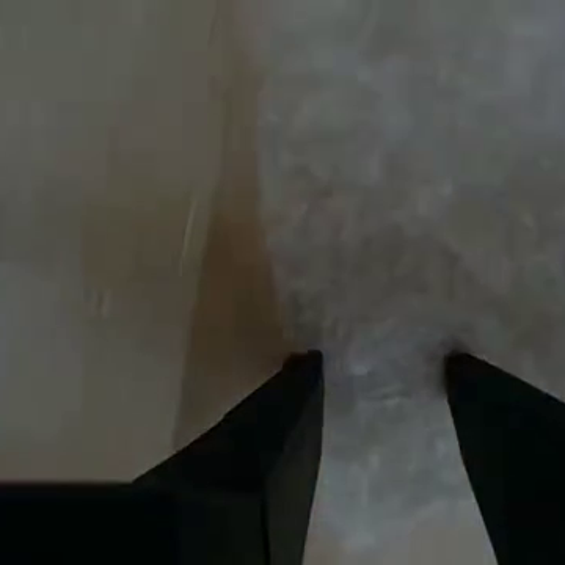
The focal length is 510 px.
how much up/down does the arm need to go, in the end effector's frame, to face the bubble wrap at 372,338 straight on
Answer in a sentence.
To bring the jaws onto the bubble wrap at 372,338 vertically in the wrist view, the gripper should travel 1 centimetre up.
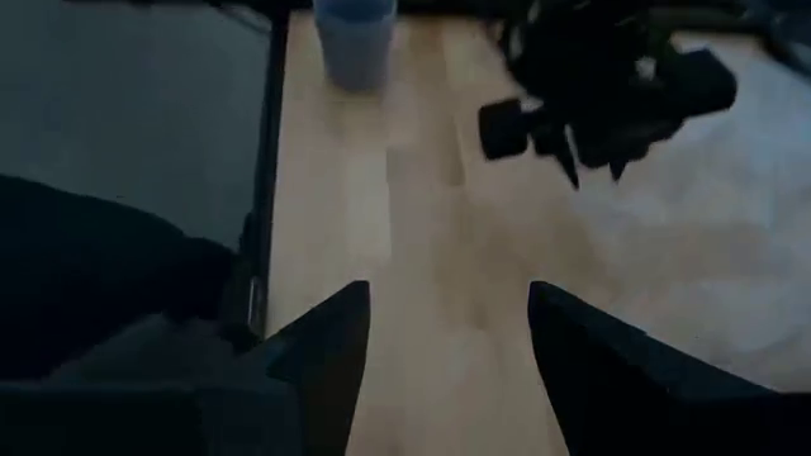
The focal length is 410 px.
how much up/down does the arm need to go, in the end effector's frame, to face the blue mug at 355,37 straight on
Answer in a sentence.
To bring the jaws onto the blue mug at 355,37 vertically in the wrist view, the gripper should travel 9 centimetres up.
